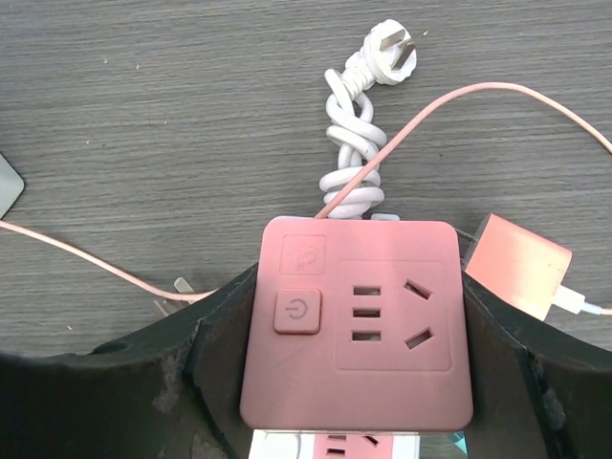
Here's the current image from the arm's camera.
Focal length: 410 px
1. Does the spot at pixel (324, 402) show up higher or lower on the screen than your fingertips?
lower
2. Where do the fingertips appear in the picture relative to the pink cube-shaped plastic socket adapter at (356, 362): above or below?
above
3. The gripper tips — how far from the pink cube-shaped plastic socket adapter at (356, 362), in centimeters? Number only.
4.5
